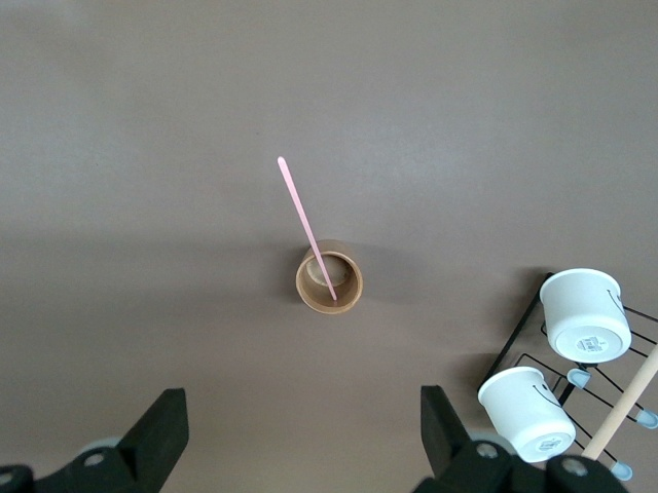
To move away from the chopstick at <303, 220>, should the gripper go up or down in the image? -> Down
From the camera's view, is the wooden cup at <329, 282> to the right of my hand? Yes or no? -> Yes
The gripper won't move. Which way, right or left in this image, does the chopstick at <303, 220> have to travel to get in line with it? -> Right
